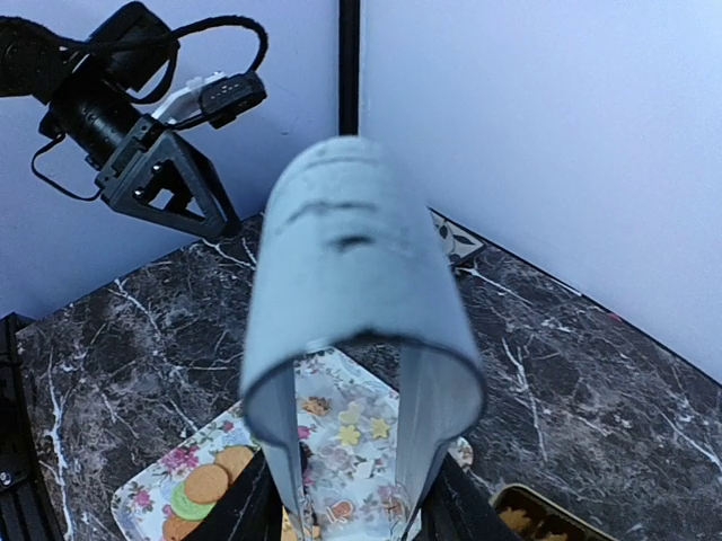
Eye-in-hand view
Taking 0.03 m as the threshold, is the surface at (470,503) beyond it from the camera? Answer yes or no.
Answer:
Yes.
How far is the surface at (56,52) from me, looking through this camera (m)?
Answer:
0.200 m.
What's the spatial distance between the surface at (509,126) and the surface at (561,170) (m)?
Answer:
0.105 m.
What distance is the surface at (561,170) from the camera at (m)?
Answer:
0.499 m.
What depth does the camera see the surface at (509,126) at (m)?
Answer:
0.532 m.
At what distance from the camera does the surface at (644,259) appear (m)?
Answer:
0.444 m.
Could you check if the surface at (87,174) is closer to the camera than 0.2 m? Answer yes or no.
Answer:
No.
